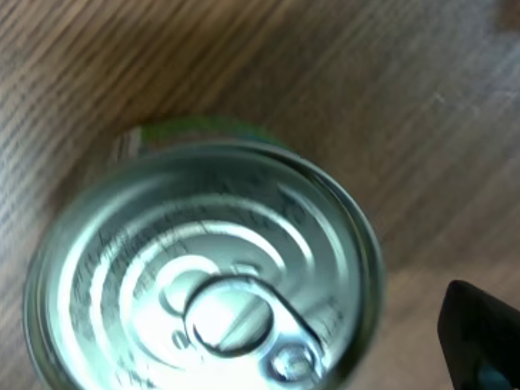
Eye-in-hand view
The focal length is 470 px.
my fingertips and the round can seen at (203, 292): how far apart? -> About 0.1 inches straight-line.
